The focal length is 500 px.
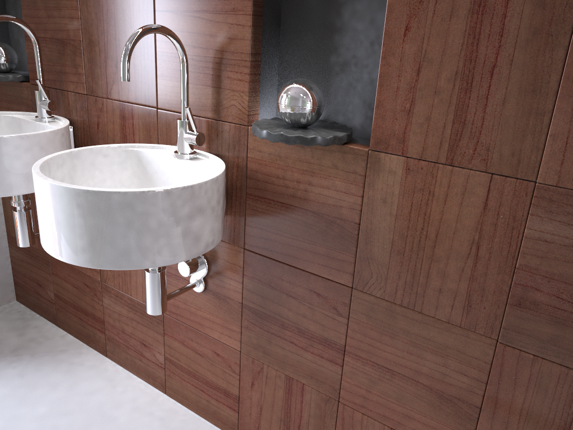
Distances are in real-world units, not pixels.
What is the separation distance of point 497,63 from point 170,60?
2.60 ft

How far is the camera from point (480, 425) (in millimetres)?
1015

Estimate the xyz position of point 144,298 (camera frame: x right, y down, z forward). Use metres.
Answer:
(-0.46, 0.27, 1.60)

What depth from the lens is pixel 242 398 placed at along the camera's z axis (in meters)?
1.44

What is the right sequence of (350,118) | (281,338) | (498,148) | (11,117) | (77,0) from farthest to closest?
(11,117), (77,0), (281,338), (350,118), (498,148)

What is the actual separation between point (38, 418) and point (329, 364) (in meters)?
0.97

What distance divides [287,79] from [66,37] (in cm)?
74

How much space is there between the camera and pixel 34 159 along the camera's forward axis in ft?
4.51

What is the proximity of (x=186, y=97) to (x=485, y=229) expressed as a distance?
29.2 inches

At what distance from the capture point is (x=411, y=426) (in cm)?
112

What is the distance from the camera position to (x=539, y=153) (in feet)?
2.73

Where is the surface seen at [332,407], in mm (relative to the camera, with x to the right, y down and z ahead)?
(115, 484, 1246)

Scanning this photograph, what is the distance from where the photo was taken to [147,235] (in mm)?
982

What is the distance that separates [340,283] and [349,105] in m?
0.41

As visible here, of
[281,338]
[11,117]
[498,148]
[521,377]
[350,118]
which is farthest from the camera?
[11,117]

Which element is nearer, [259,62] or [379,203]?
[379,203]

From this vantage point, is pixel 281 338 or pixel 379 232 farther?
pixel 281 338

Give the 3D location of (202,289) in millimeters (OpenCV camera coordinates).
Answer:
(-238, 210, 1404)

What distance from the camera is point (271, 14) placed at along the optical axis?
115 cm

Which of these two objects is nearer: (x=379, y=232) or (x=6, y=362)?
(x=379, y=232)

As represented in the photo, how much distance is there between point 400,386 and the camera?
1109 mm

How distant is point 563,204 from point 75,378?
5.25ft

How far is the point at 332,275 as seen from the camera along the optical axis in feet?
3.75
